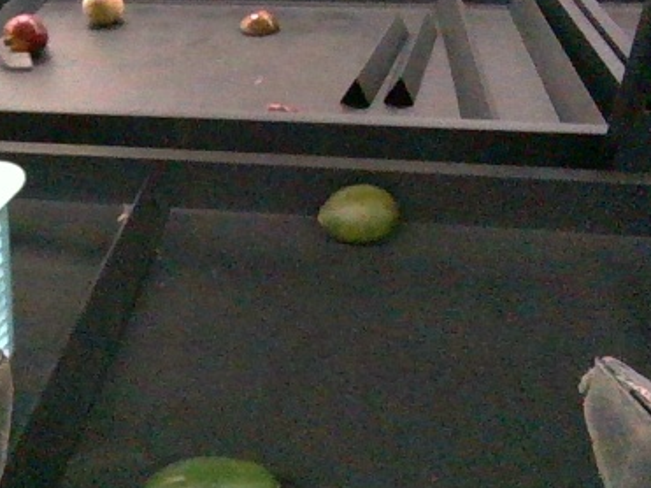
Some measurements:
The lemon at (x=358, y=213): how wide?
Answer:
approximately 9.3 centimetres
